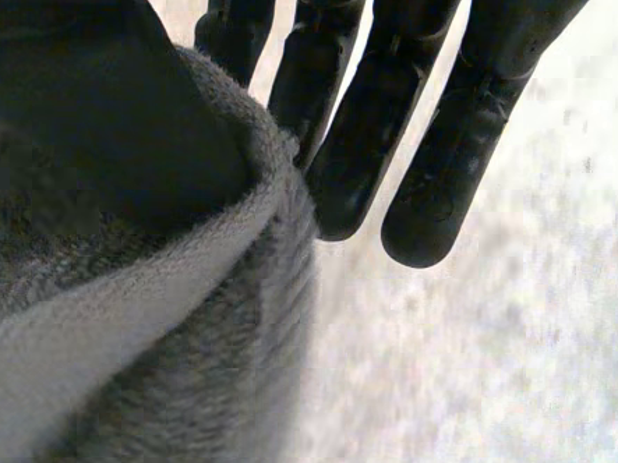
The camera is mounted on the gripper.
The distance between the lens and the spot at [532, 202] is 62.1 cm.
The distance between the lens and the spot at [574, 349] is 57.7 cm.
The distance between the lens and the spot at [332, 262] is 68.0 cm.
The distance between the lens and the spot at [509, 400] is 58.4 cm.
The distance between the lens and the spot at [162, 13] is 87.0 cm.
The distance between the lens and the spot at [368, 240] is 67.0 cm.
